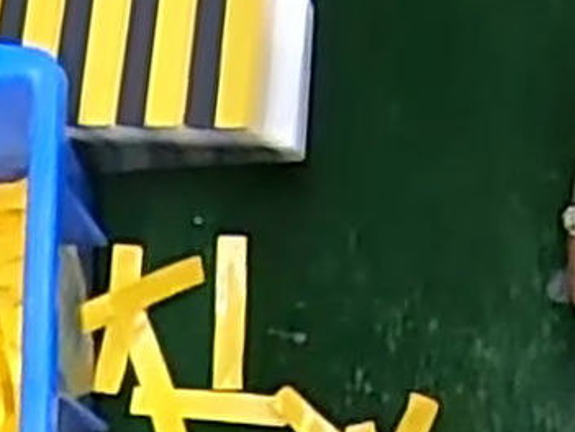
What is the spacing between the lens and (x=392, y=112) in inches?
12.96

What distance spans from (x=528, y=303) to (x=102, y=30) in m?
0.129

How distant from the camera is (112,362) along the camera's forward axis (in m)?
0.314

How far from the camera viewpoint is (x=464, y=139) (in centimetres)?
32.9

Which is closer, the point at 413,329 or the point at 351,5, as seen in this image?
the point at 413,329

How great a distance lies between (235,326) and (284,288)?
0.016m

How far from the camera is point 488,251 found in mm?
317

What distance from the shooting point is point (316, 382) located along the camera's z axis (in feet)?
1.021

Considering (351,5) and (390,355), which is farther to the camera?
(351,5)

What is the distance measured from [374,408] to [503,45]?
4.15 inches

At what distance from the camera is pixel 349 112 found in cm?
32.9

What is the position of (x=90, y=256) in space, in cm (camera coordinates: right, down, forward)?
(-4.9, 1.0, 32.3)

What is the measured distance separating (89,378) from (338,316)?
0.063 meters

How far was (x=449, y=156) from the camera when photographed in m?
0.326

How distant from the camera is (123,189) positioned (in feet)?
1.081

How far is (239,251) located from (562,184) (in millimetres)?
84

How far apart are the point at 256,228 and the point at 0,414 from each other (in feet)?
0.255

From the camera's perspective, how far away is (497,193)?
32.1cm

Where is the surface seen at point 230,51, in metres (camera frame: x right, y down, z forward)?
(-0.015, -0.042, 0.329)

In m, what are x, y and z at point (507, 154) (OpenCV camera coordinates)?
(0.057, -0.016, 0.326)
